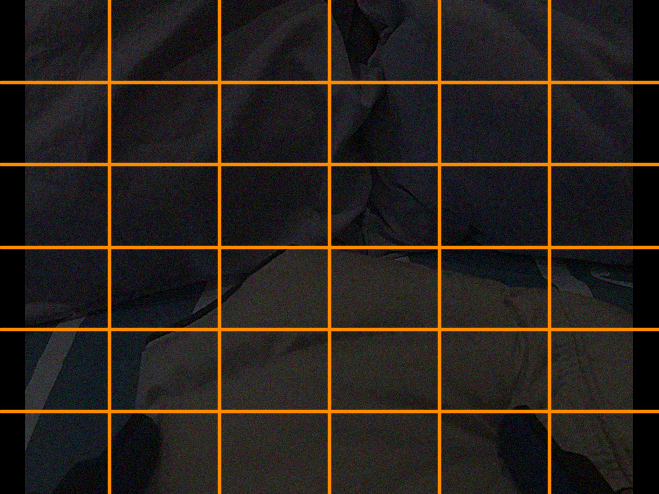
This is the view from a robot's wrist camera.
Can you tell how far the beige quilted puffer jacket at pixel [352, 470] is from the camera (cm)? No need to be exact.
9
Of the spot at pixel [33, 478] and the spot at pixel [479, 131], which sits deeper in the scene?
spot at pixel [479, 131]
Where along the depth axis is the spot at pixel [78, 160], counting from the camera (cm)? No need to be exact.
23
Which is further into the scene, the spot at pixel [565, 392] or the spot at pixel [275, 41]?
spot at pixel [275, 41]
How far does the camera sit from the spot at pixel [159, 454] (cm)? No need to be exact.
10
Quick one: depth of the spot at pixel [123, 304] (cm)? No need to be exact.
30
